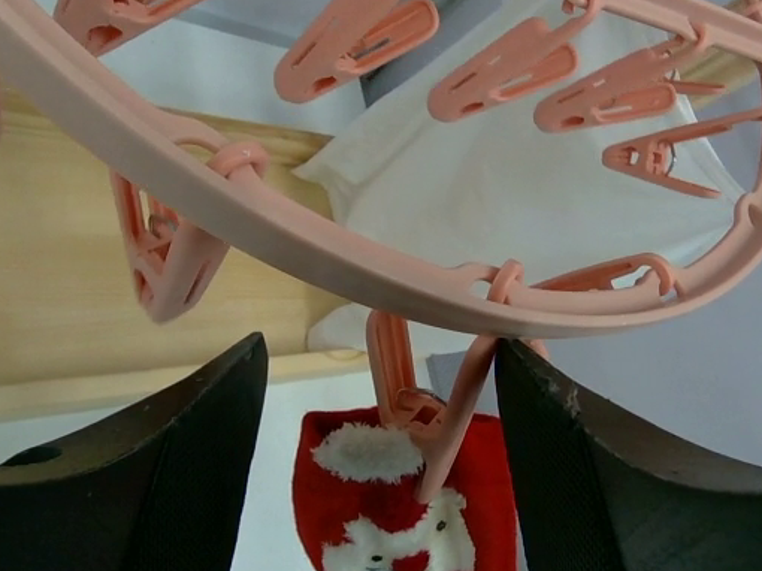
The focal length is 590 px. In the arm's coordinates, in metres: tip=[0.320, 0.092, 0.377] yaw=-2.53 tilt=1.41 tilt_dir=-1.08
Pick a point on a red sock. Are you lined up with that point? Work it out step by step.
Red sock: pixel (387, 553)
Where the gripper would land if lowered vertically: (378, 340)
Gap right in the picture ≈ 0.015 m
Gap up in the picture ≈ -0.048 m
Picture right, in the arm's axes = (cos(yaw), sin(yaw)) = (cos(-2.53), sin(-2.53)) = (-0.819, -0.574)
Picture up, in the arm's axes = (-sin(yaw), cos(yaw)) = (0.574, -0.819)
Move = gap right × picture right + gap up × picture up = 0.015 × (-0.819, -0.574) + (-0.048) × (0.574, -0.819) = (-0.040, 0.031) m
Goal = tip + move = (0.320, 0.092) + (-0.040, 0.031) = (0.280, 0.123) m
Length of the move = √((-0.040)² + 0.031²) = 0.051 m
Lined up (within 0.02 m)? 0.051 ≥ 0.02, so no
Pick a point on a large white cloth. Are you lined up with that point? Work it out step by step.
Large white cloth: pixel (487, 189)
Where the gripper would land if lowered vertically: (378, 340)
Gap right in the picture ≈ 0.209 m
Gap up in the picture ≈ 0.220 m
Picture right, in the arm's axes = (cos(yaw), sin(yaw)) = (cos(-2.53), sin(-2.53)) = (-0.819, -0.574)
Picture up, in the arm's axes = (-sin(yaw), cos(yaw)) = (0.574, -0.819)
Move = gap right × picture right + gap up × picture up = 0.209 × (-0.819, -0.574) + 0.220 × (0.574, -0.819) = (-0.045, -0.300) m
Goal = tip + move = (0.320, 0.092) + (-0.045, -0.300) = (0.275, -0.208) m
Length of the move = √((-0.045)² + (-0.300)²) = 0.303 m
Lined up (within 0.02 m)? 0.303 ≥ 0.02, so no
